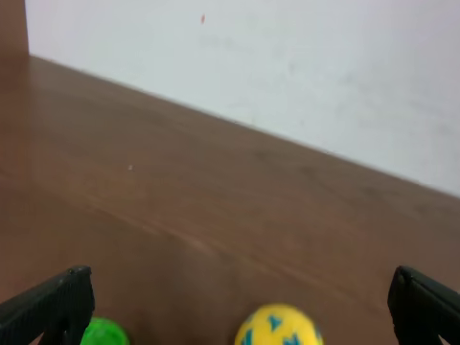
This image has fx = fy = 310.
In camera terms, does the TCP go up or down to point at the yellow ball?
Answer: Down.
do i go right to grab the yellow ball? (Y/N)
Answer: Y.
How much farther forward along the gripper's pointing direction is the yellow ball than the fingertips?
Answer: 0.068 m.
